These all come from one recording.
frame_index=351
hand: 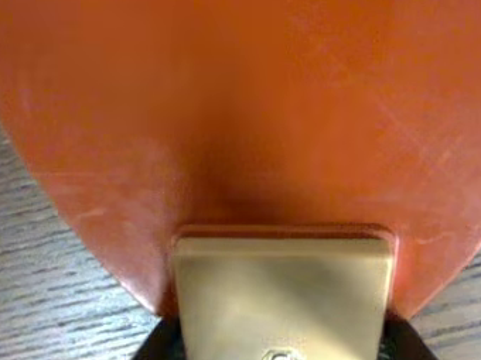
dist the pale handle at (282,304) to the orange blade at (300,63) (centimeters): 4
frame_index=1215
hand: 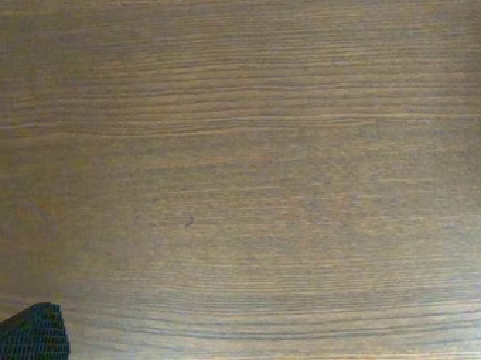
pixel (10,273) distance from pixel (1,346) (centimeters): 34
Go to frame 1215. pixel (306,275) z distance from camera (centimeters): 35
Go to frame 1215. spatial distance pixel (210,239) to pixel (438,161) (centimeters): 18
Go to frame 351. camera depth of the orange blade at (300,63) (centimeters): 6
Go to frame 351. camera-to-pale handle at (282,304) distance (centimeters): 7
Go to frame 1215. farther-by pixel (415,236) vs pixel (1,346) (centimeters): 26
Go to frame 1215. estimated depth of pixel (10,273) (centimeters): 39
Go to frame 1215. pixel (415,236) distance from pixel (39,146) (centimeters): 30
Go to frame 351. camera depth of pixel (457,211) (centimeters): 7
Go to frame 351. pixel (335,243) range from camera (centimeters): 7
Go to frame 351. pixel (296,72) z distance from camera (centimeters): 6
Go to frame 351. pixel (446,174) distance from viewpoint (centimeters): 7
